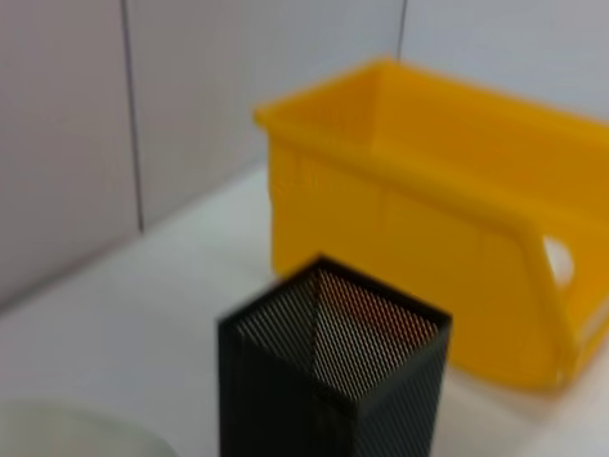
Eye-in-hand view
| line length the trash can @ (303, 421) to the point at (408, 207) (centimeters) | 17 |
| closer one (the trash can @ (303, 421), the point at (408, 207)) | trash can @ (303, 421) |
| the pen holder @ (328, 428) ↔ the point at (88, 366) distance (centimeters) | 21 |
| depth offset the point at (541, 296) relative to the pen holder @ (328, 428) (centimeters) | 11 |
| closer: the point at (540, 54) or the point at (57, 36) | point at (57, 36) |
